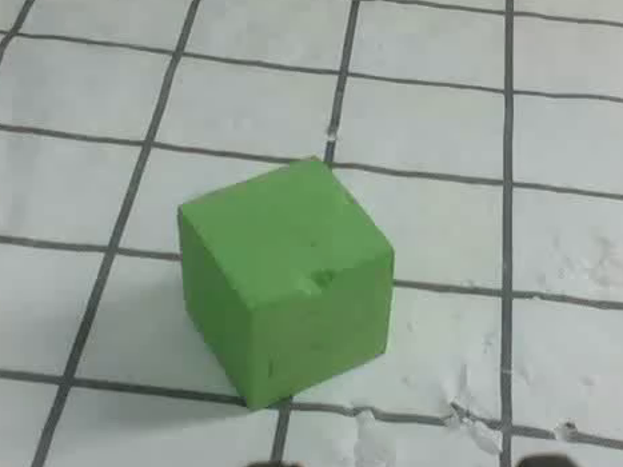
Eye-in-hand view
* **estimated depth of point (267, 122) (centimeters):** 33.8
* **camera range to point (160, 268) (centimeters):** 29.6
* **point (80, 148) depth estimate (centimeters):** 32.7
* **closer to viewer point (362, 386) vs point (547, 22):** point (362, 386)
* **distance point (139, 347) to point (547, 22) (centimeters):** 17.7
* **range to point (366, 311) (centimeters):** 26.1
